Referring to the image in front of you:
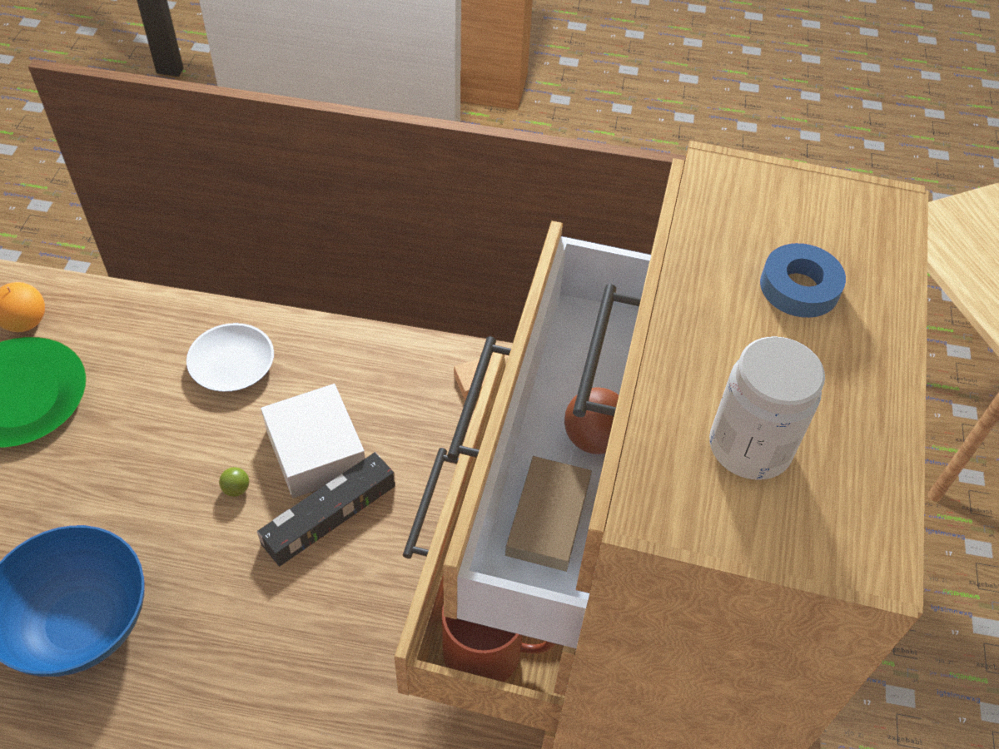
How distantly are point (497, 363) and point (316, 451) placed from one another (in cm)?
29.5

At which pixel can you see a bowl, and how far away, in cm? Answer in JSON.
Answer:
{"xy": [67, 600], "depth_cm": 134.7}

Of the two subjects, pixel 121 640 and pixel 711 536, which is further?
pixel 121 640

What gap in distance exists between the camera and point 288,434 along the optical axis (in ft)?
4.748

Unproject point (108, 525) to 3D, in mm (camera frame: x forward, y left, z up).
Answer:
(1417, 519, -201)

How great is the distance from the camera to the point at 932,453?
2.321m

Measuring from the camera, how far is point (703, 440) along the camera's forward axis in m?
0.821

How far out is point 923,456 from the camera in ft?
2.689

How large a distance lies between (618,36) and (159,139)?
5.814 feet

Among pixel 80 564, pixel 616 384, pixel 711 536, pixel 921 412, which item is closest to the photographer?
pixel 711 536

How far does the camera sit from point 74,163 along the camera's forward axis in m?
1.878

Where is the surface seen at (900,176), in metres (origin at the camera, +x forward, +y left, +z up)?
(2.849, -1.070, 0.528)

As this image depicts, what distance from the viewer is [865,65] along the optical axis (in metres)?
3.133

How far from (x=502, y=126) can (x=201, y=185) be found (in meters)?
1.226

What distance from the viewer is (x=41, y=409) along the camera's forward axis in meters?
1.519

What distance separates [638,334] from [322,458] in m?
0.653

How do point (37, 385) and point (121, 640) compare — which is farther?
point (37, 385)

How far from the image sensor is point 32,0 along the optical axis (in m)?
3.176
